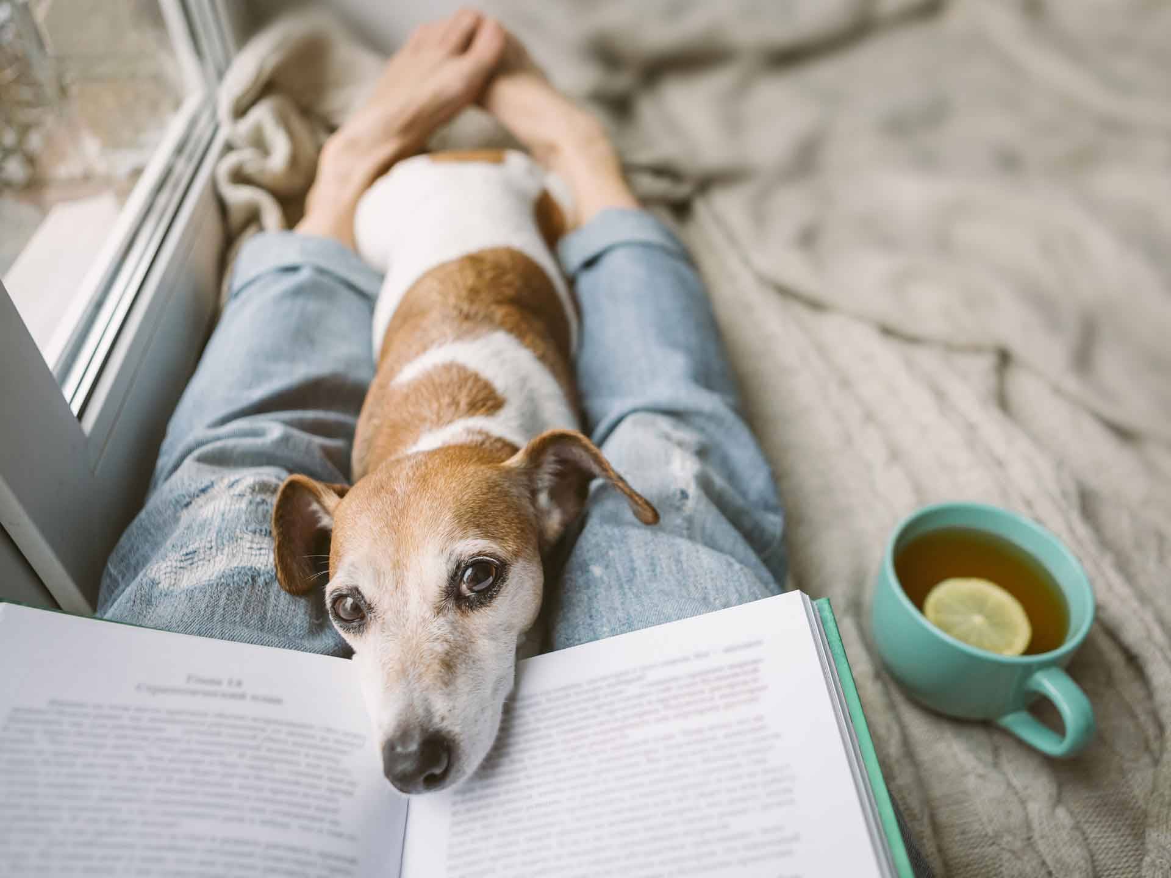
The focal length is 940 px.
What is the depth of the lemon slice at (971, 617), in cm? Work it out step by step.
Edges: (930, 590), (1031, 640)
Physical size ≈ 5.6 cm
Apparent size = sqrt((1031 - 930)^2 + (640 - 590)^2) = 113 px
Depth = focal length * physical size / apparent size = 940 * 5.6 / 113 = 46.6 cm
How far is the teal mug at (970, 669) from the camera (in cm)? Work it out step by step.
Edges: (981, 504), (981, 721)
Physical size ≈ 10.3 cm
Apparent size = 721 - 504 = 217 px
Depth = focal length * physical size / apparent size = 940 * 10.3 / 217 = 44.6 cm
